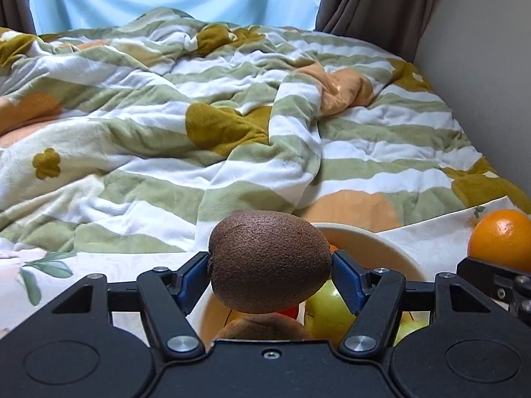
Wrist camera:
1. Leaving out the nearer of the kiwi @ (270, 260) and the green apple @ (328, 319) to the camera, is the green apple @ (328, 319) the one left?
A: yes
B: no
A: yes
2. Which half of the picture would contain the large orange @ (505, 239), right or left, after a flip that keeps the left and right edges where they are?
A: right
B: left
A: right
3. Suppose the kiwi @ (270, 260) is moved to where the large orange @ (505, 239) now sits. Which way does it go in the image, right or left?
A: left
B: right
B: right
4. Was the camera aimed too far left to have the bowl @ (366, 248) centred?
A: no
B: yes
B: yes
5. Leaving out the nearer of the green apple @ (328, 319) and the kiwi @ (270, 260) to the camera, is the kiwi @ (270, 260) the one left?
A: no
B: yes
A: no
